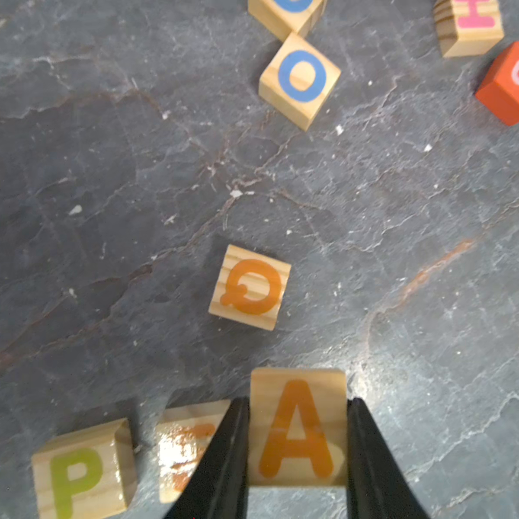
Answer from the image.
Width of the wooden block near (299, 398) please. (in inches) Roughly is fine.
Maybe 1 in.
